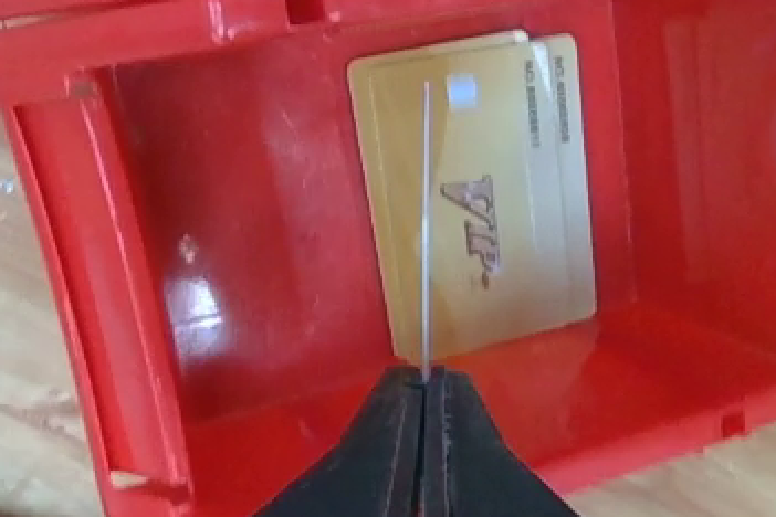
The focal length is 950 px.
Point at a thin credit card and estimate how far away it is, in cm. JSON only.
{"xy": [436, 230], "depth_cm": 26.8}
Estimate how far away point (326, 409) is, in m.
0.26
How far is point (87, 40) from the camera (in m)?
0.18
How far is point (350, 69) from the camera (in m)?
0.25
